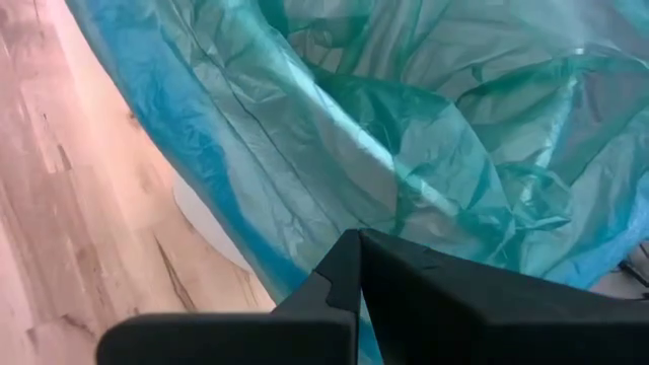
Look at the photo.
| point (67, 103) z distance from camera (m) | 0.33 |
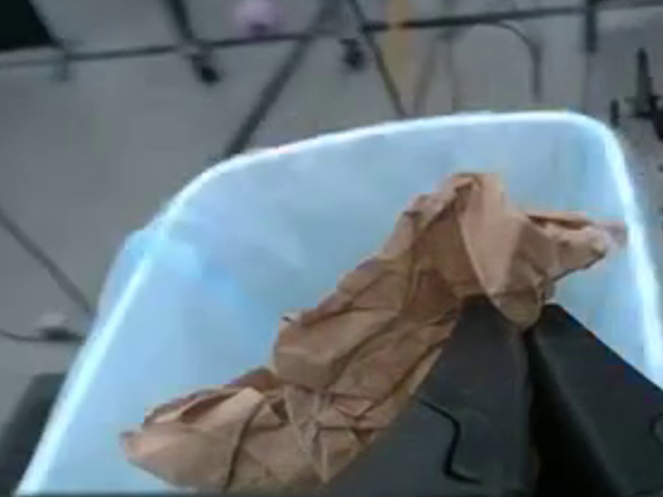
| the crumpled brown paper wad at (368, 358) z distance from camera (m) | 0.12 |
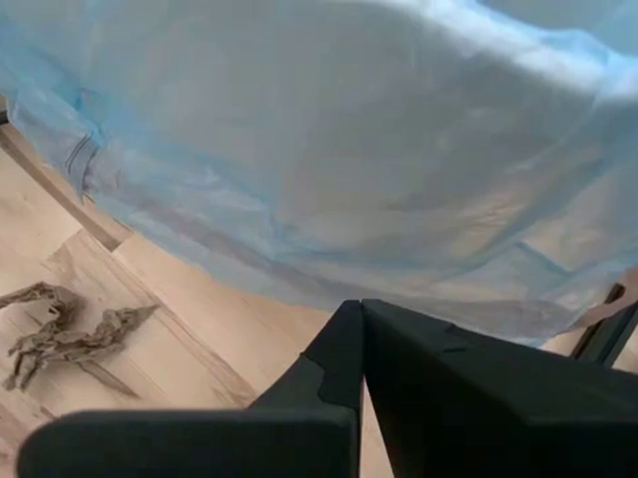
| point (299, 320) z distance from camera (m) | 0.33 |
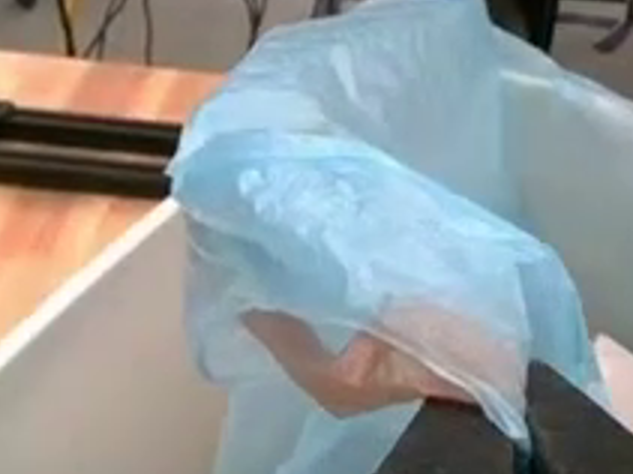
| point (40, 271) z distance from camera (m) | 0.67 |
